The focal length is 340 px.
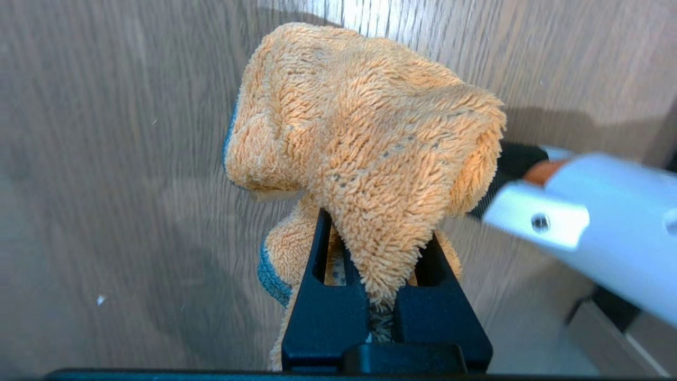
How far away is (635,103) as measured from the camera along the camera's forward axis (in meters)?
0.321

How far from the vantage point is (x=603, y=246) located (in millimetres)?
192

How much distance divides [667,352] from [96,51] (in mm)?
601

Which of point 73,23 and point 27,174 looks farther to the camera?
point 27,174

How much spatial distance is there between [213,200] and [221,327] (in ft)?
0.562

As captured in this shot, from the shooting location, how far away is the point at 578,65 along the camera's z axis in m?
0.298

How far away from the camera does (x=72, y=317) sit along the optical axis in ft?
1.189

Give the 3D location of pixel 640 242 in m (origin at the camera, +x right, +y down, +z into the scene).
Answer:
(0.162, 0.027, 0.178)

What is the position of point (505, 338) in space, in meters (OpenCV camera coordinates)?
(0.239, 0.208, 0.477)

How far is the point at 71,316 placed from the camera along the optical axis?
361 mm

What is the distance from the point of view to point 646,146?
344 mm

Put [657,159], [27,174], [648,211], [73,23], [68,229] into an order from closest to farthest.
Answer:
1. [648,211]
2. [73,23]
3. [27,174]
4. [68,229]
5. [657,159]

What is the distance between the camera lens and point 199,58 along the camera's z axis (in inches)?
10.14

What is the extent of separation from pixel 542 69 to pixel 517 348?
1.314ft

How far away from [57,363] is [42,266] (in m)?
0.145

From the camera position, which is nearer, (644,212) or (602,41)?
(644,212)

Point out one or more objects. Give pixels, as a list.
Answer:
- cloth [365, 138]

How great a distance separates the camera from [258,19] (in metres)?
0.250
